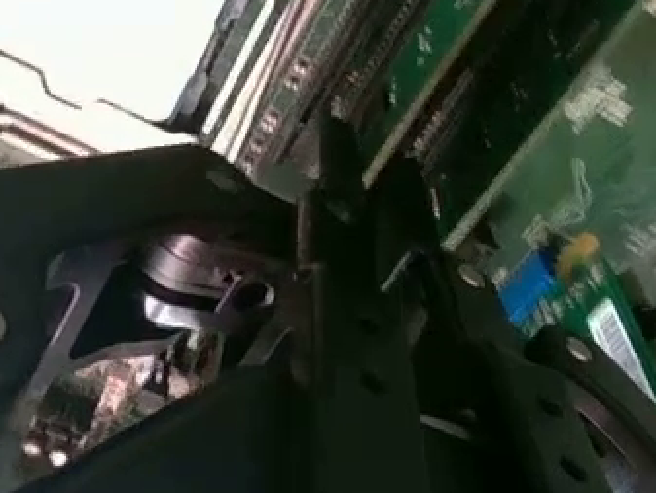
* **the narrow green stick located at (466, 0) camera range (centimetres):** 13.7
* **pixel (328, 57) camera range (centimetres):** 15.9
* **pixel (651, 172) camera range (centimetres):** 17.5
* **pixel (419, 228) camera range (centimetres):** 13.6
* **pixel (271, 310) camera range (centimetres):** 11.9
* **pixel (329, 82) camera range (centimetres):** 16.3
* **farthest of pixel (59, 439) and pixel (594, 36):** pixel (59, 439)
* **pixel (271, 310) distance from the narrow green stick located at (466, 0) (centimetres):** 6.6
